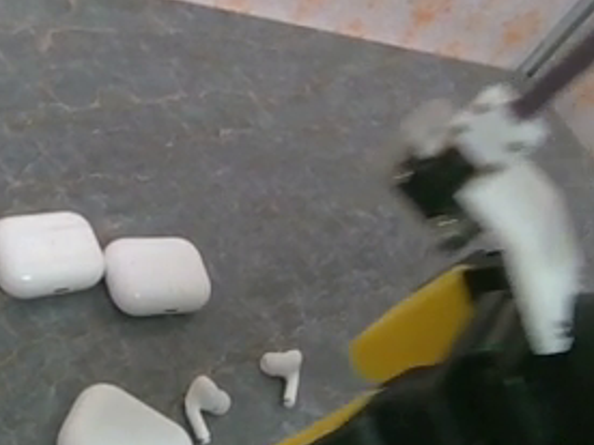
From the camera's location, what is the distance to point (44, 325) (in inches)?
16.30

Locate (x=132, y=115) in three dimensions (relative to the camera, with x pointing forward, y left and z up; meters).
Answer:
(0.554, 0.110, 0.072)

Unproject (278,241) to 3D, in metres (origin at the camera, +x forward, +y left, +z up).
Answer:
(0.550, 0.013, -0.012)

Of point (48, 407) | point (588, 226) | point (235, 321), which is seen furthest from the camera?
point (588, 226)

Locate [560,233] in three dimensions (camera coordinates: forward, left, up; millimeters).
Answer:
(266, -78, -3)

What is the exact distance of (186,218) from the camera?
1.702 feet

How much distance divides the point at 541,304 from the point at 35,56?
15.53 inches

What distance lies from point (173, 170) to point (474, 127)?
1.033ft

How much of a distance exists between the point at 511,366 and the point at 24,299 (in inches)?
10.34

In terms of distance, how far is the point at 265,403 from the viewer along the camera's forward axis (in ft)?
1.51

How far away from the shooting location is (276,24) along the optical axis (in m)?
0.74

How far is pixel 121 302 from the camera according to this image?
43.6cm

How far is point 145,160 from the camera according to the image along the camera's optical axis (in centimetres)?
53.2

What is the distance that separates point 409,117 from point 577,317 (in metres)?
0.51

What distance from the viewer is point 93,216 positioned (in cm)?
47.8

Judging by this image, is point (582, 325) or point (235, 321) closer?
point (582, 325)

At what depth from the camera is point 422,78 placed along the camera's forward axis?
820mm

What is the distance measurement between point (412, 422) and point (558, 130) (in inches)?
28.71

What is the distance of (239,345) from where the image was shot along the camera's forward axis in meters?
0.48

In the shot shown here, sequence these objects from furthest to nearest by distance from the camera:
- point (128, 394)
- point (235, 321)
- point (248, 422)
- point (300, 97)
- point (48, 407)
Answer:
point (300, 97), point (235, 321), point (248, 422), point (128, 394), point (48, 407)

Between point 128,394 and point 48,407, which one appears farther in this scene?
point 128,394

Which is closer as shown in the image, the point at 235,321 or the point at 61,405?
the point at 61,405

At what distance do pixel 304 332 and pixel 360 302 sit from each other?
0.06 m
